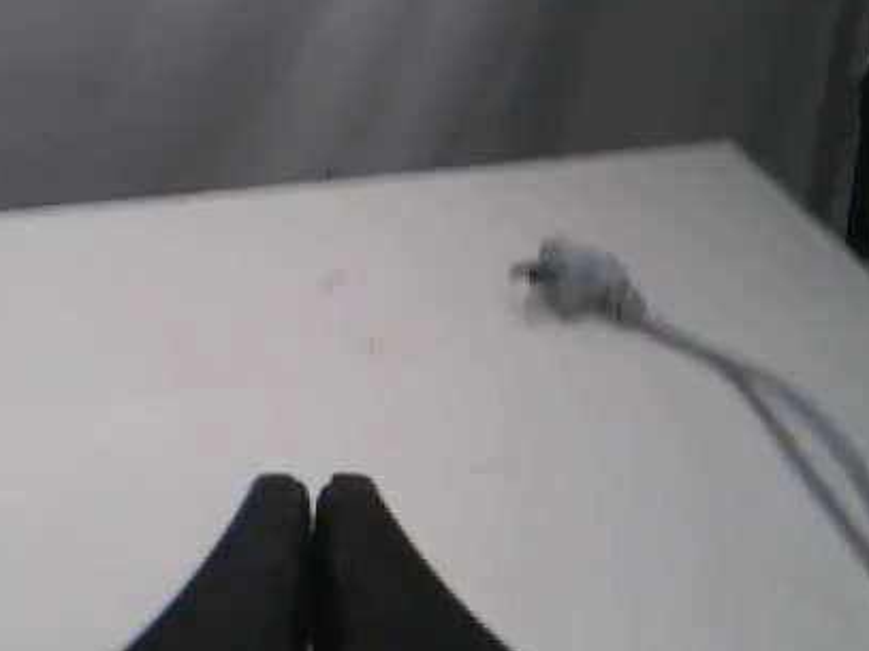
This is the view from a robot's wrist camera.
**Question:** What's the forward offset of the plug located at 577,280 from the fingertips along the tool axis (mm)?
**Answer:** roughly 391 mm

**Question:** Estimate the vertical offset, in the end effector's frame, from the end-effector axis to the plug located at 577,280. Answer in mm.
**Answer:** 94 mm down

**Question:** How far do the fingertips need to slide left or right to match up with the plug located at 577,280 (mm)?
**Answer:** 142 mm right

